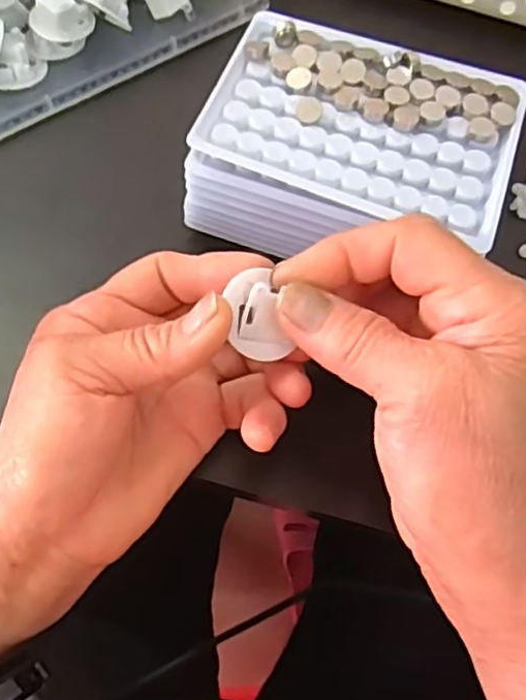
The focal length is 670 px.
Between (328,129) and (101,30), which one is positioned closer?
(328,129)

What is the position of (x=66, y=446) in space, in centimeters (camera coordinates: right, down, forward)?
(-6.6, 3.3, 22.2)

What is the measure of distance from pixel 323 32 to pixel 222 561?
719mm

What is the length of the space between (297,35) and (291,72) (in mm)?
23

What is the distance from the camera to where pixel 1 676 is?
0.733 ft

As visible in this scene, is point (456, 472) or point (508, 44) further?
point (508, 44)

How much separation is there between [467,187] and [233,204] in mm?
100

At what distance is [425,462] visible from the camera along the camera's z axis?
0.649 ft

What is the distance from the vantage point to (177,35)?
0.376 m

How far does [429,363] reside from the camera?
19.8 cm

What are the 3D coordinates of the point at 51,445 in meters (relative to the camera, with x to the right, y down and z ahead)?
(-0.071, 0.032, 0.222)

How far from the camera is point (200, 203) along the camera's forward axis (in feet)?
1.002

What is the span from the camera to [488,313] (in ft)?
0.663

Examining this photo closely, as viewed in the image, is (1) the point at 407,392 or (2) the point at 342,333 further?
(2) the point at 342,333

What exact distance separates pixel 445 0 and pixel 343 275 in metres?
0.253

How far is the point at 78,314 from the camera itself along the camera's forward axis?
25.3cm

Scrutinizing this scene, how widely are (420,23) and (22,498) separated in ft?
1.167

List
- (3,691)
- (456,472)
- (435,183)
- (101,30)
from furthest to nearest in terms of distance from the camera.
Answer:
(101,30) > (435,183) > (3,691) > (456,472)

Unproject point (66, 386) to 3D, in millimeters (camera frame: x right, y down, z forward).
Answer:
(-66, 12, 224)

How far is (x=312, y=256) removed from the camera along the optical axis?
234mm

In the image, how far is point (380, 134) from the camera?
299 millimetres

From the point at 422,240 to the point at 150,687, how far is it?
1.057 ft

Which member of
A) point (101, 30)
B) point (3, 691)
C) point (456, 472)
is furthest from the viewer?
point (101, 30)
